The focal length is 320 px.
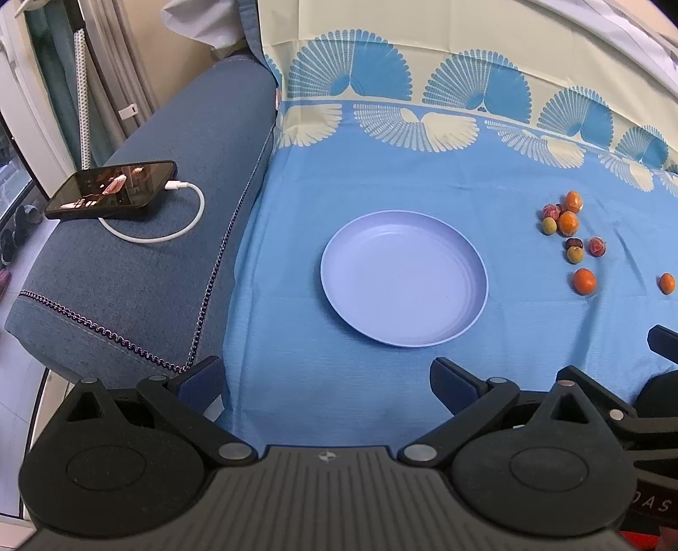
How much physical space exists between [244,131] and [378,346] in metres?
0.371

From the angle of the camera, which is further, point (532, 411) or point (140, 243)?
point (140, 243)

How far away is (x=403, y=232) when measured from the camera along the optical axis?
41.3cm

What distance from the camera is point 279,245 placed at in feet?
1.371

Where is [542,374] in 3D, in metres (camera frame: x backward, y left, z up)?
(-0.288, -0.241, -0.105)

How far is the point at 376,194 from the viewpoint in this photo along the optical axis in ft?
1.571

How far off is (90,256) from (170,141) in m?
0.194

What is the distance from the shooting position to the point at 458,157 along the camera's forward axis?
20.82 inches

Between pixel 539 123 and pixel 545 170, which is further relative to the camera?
pixel 539 123

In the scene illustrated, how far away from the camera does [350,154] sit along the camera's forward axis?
54.7 centimetres

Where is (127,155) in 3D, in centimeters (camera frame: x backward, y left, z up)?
(-31.5, 25.7, 16.1)

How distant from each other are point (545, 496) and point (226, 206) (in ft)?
1.337

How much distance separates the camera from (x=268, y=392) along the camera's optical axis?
301 mm

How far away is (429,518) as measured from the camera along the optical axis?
0.041m

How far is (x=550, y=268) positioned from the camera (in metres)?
0.374

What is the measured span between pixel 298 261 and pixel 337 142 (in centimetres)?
30.6

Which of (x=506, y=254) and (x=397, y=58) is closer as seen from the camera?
(x=506, y=254)

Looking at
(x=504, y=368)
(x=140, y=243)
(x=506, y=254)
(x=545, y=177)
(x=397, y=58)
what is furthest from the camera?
(x=397, y=58)

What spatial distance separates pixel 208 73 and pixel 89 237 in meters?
0.475

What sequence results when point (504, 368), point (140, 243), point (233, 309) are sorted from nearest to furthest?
1. point (140, 243)
2. point (504, 368)
3. point (233, 309)

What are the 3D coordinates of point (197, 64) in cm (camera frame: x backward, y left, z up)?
(-72.0, 40.0, 65.6)

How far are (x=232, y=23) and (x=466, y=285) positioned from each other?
0.713 metres

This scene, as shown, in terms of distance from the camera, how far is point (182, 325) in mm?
271
